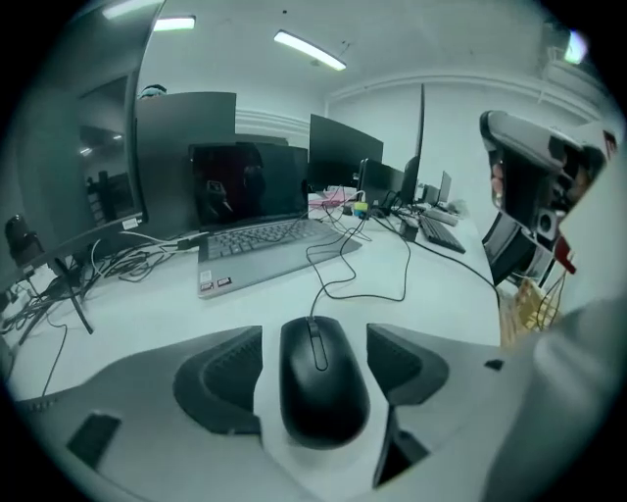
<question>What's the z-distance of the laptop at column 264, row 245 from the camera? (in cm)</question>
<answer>Roughly 29.0 centimeters.</answer>
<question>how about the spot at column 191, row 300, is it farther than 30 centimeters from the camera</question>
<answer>No</answer>
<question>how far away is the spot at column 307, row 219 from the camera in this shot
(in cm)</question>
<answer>Roughly 45.8 centimeters.</answer>
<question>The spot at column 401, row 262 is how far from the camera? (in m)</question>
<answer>Somewhere near 0.288 meters.</answer>
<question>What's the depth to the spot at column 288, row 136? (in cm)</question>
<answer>It's about 282.5 centimeters away.</answer>
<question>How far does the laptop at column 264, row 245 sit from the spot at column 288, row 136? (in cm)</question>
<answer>I get 365.8 centimeters.</answer>
